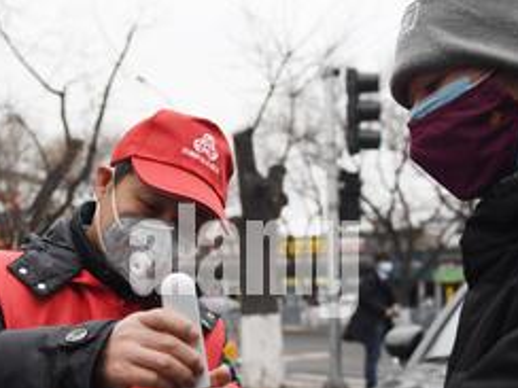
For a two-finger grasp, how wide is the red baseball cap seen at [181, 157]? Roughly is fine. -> 0.2m
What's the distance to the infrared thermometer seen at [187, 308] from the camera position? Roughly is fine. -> 1.4m
